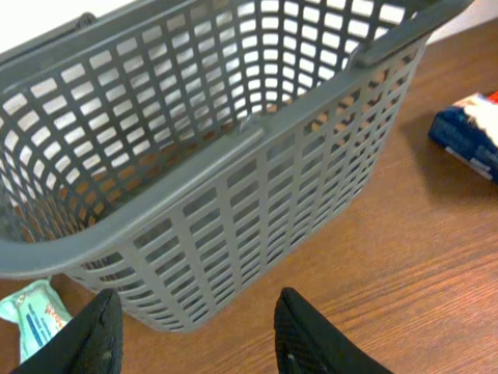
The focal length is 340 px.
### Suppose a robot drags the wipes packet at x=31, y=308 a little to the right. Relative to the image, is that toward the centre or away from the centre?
Toward the centre

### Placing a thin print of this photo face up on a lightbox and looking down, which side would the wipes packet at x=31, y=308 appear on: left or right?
Left

